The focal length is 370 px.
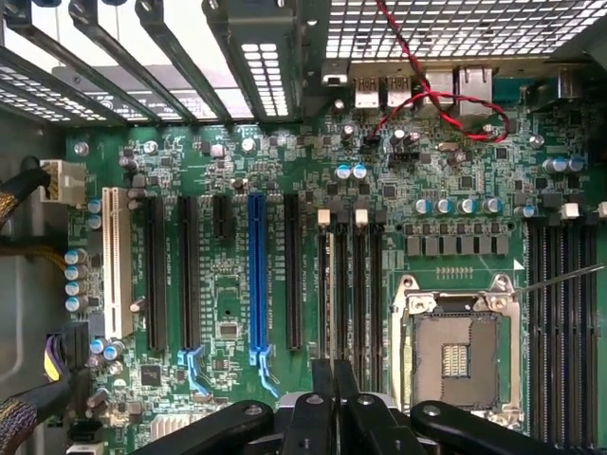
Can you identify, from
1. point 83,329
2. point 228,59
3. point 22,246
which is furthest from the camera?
point 83,329

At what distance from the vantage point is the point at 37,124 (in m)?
0.208

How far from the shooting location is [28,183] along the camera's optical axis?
167mm

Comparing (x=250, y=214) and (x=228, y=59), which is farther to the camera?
(x=250, y=214)

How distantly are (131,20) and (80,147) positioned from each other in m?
0.133

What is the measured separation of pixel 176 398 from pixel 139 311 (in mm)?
57

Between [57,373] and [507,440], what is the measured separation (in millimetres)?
197

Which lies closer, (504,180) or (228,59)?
(228,59)

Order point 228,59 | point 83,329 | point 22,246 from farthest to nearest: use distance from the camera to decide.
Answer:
point 83,329
point 22,246
point 228,59

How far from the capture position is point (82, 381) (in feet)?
0.701

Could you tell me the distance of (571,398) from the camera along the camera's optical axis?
219mm

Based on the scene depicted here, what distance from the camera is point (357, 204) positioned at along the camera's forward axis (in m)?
0.216

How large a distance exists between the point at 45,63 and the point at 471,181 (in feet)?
0.710

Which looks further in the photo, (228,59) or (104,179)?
(104,179)

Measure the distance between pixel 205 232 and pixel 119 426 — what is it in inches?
5.06

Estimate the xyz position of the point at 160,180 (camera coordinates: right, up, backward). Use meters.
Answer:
(-0.085, 0.031, -0.223)

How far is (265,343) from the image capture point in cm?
21.6

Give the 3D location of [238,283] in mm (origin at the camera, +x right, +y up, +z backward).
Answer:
(-38, -31, -223)

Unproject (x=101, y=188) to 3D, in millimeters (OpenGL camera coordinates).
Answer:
(-120, 26, -222)

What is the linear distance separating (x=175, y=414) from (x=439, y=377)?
0.159 m

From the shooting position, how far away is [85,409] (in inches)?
8.61

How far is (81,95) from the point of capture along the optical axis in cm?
17.4

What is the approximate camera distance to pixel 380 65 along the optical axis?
188mm
